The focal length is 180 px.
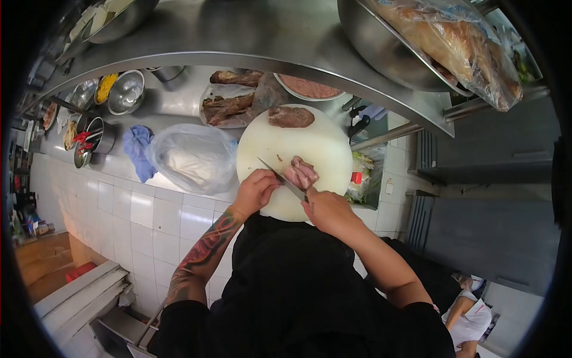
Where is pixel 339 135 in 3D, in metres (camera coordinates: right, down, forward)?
(0.167, -0.154, 0.560)

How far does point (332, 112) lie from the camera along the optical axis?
2.253 feet

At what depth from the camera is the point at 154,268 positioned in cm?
120.1

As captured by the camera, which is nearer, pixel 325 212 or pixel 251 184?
pixel 325 212

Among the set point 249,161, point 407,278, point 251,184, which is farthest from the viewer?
point 249,161

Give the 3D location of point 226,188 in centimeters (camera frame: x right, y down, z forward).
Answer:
(-20.2, 1.6, 59.5)

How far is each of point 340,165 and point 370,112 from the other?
0.218 meters

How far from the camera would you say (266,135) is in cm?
54.0

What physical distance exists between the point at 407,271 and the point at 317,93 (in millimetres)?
605

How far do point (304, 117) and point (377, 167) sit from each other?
0.664 metres

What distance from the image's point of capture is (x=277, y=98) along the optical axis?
1.922 ft

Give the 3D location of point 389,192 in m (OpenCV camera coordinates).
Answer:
(1.030, 0.091, 1.649)

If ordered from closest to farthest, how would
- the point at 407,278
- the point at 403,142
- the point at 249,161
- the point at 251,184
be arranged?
1. the point at 407,278
2. the point at 251,184
3. the point at 249,161
4. the point at 403,142

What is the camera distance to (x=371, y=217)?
5.233 feet

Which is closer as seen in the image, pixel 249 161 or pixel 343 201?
pixel 343 201

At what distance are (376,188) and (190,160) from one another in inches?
36.77

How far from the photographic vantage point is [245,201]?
47.3cm

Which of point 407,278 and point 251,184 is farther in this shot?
point 251,184

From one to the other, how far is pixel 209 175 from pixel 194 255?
1.025 ft

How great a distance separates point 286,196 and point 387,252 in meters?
0.316

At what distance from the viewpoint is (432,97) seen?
20.7 cm

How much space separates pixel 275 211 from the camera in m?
0.544

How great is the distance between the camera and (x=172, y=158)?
22.70 inches
